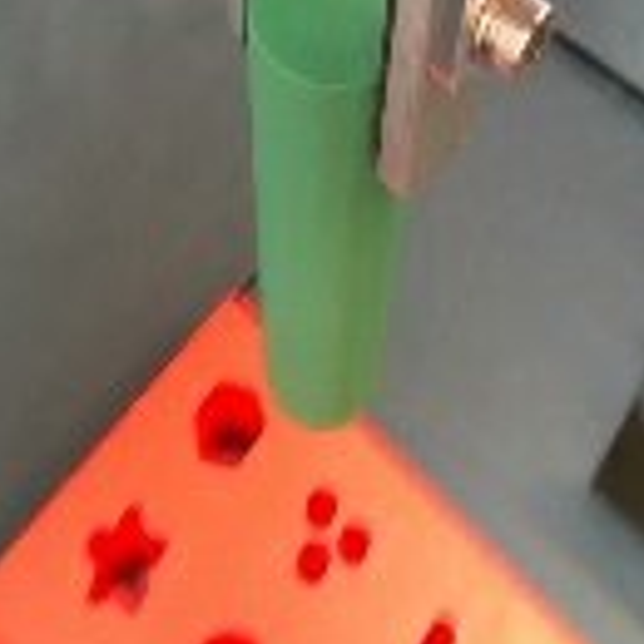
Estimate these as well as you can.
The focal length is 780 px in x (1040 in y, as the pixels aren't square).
**Who is nearer to the camera, point x=398, y=542 or point x=522, y=517?**
point x=398, y=542

**What's the z-distance of point x=453, y=463 from the camera? Round it. Write numbers in words.**
forty-five centimetres

**Camera-to-point x=443, y=408 range? Round it. Write numbers in words.**
forty-six centimetres

**Estimate the camera's range to point x=200, y=2. Round it. Write numbers in words.**
forty-five centimetres

**Along the viewing direction, how far away is point x=463, y=319? Round it. Write numbers in words.**
forty-nine centimetres

